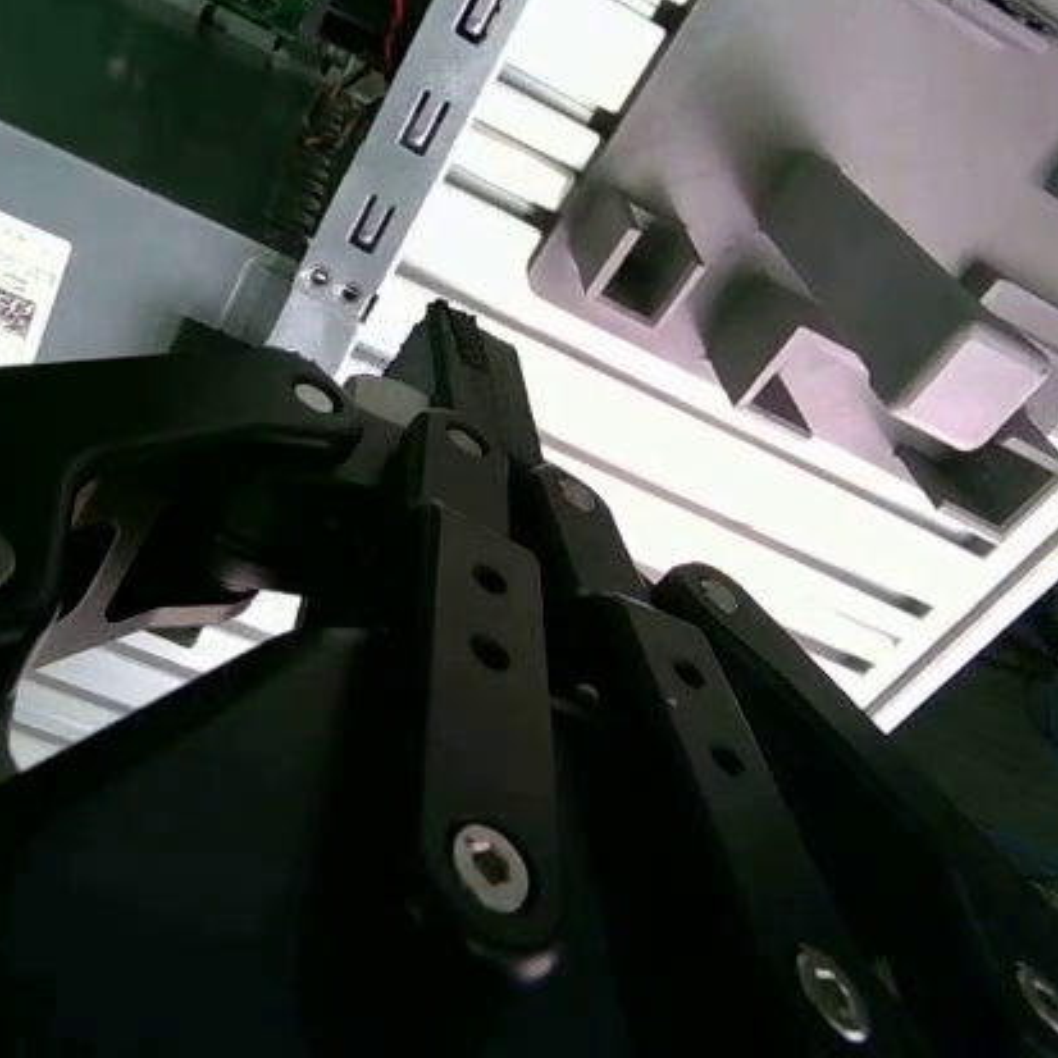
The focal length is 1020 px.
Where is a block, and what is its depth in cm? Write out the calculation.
Position in the image: (951, 372)
Opposite edges: (850, 347), (931, 258)
Size in pixels = sqrt((931 - 850)**2 + (347 - 258)**2) = 120 px
Real size ~ 3.0 cm
Depth = focal length * real size / size in pixels = 1020 * 3.0 / 120 = 25.5 cm
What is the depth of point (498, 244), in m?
0.38
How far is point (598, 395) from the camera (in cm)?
40.9
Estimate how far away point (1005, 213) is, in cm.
35.4
